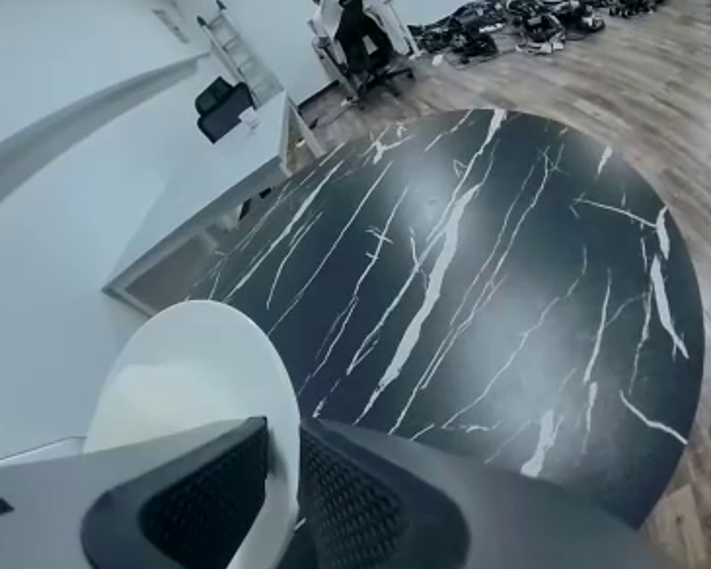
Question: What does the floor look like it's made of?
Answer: Wood or wood-look planks

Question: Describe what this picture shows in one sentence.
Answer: A gripper with dark textured fingers is at a white, rounded, plate-like object beside a dark table with white veins, with a desk, chairs, a ladder and a pile of dark clutter in the background.

Question: Estimate the extra distance from the camera to point (287, 86) compared with the plate near (186, 377). Roughly is fine. Tell me briefly.
Answer: by 3.3m

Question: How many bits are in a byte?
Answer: Eight bits

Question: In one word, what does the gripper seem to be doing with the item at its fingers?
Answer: Gripping

Question: Is the separation between point (203, 63) and the camera under 5m? Reply YES or NO.
Answer: YES

